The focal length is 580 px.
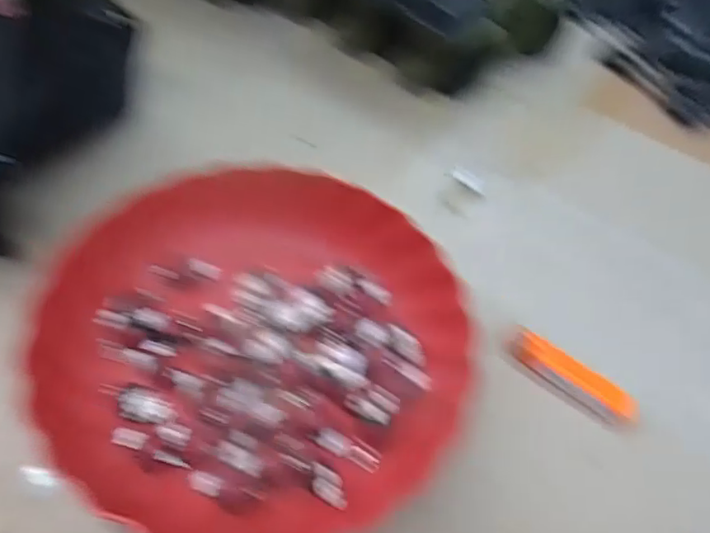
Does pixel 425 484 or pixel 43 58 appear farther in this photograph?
pixel 43 58

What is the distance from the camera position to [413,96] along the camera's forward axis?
0.553 m

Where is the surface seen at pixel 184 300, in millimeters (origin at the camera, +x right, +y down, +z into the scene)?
(-114, 23, 380)

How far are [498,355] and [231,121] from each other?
0.979 feet

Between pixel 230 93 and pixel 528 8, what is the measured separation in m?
0.284

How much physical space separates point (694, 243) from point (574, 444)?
0.191 metres

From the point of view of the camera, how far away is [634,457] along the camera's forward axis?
0.345 m

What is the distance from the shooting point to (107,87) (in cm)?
46.1

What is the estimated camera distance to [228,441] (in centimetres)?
30.9

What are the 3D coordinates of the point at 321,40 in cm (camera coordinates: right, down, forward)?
(-3.4, -22.0, 57.6)

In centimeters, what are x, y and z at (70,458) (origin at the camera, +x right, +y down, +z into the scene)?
(-14.1, 9.5, 27.6)

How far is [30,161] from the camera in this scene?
38.9cm

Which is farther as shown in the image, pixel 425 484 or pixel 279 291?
pixel 279 291

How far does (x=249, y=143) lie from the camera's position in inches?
19.74

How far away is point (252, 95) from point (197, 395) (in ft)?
0.965

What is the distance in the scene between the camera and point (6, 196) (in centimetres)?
38.3

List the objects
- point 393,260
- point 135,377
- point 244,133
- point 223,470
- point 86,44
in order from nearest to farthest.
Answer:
point 223,470, point 135,377, point 393,260, point 86,44, point 244,133

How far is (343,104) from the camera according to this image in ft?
1.753

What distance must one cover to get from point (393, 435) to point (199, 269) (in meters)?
0.169

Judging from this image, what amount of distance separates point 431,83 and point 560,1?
0.449 ft

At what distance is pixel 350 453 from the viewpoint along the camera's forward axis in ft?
1.056

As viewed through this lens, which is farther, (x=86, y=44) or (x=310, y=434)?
(x=86, y=44)

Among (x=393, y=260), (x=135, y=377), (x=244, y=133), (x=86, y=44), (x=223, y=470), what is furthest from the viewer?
(x=244, y=133)
